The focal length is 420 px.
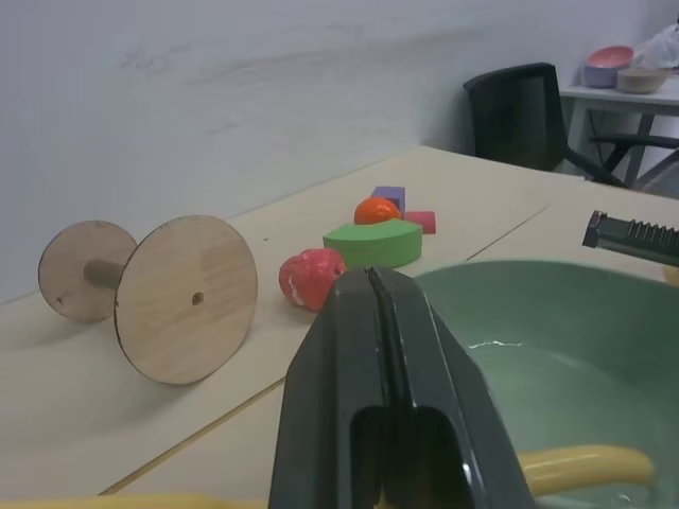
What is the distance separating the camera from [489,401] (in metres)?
0.062

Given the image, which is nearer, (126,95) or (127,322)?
(127,322)

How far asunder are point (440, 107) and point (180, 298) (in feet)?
2.483

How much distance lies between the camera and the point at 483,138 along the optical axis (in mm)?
975

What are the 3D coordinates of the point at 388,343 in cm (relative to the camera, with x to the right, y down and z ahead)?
(0.8, 1.4, 6.6)

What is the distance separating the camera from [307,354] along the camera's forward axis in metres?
0.070

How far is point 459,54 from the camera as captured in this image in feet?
2.873

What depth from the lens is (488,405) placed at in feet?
0.201

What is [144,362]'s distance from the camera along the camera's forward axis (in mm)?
311

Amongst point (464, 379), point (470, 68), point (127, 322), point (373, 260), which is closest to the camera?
point (464, 379)

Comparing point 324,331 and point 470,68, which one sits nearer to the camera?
point 324,331

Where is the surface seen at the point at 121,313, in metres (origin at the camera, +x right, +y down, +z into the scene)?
(-0.153, 0.041, 0.292)

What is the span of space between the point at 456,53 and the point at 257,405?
830mm

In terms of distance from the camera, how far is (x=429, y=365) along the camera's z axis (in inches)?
2.43

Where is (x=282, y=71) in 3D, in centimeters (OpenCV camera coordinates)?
(-9.0, -29.8, 67.0)

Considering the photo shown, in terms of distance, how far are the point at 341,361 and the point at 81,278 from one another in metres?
0.454

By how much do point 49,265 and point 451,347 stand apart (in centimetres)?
47.3

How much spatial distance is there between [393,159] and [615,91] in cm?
66.3

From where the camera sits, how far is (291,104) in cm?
70.0

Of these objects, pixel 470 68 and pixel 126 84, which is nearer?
pixel 126 84

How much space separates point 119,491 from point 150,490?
21 millimetres

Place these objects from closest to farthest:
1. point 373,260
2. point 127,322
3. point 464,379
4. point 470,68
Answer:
point 464,379 → point 127,322 → point 373,260 → point 470,68

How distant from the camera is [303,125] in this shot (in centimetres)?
72.8
